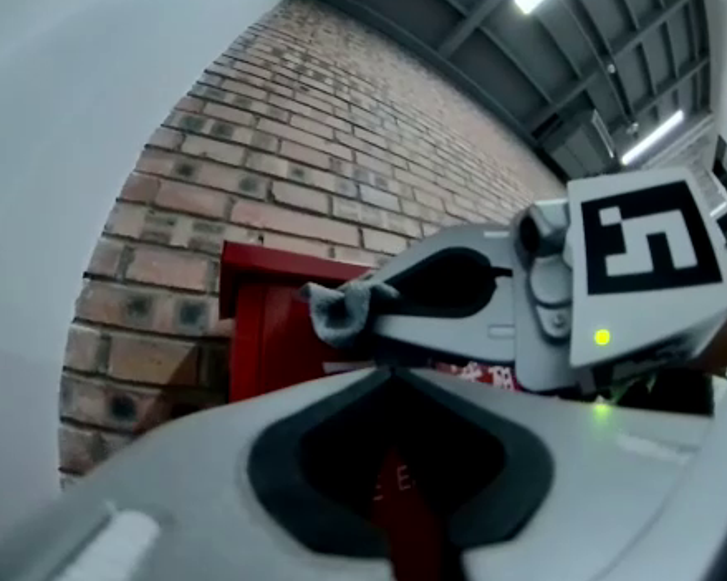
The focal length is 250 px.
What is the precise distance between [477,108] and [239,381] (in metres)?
2.319

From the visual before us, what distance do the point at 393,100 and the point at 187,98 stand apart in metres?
0.754

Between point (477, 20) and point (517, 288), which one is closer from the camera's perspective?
point (517, 288)

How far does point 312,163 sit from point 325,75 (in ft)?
1.534

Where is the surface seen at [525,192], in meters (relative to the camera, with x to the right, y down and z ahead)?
(0.980, -0.563, 1.249)

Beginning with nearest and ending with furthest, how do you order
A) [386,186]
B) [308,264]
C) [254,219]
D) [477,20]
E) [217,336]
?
[308,264] → [217,336] → [254,219] → [386,186] → [477,20]

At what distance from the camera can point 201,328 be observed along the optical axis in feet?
0.971

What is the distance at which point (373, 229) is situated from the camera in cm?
50.2

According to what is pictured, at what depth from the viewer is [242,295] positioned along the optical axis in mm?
153

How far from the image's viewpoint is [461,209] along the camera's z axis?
725 millimetres

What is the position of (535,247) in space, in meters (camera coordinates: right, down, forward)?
(0.084, -0.019, 0.105)

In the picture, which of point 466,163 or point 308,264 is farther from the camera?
point 466,163

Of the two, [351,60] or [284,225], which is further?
[351,60]

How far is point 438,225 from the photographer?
24.63 inches

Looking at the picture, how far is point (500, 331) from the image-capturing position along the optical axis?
0.115 m

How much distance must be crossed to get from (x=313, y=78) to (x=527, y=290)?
2.785 ft

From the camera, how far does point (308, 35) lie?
0.710 metres

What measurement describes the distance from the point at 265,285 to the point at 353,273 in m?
0.063

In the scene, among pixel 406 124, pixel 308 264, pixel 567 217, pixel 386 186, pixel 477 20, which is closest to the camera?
pixel 567 217

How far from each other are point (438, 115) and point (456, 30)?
127.3cm

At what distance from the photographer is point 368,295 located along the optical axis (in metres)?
0.145

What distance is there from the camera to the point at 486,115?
1638mm

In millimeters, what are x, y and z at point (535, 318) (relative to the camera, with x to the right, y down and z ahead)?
(81, 16, 105)
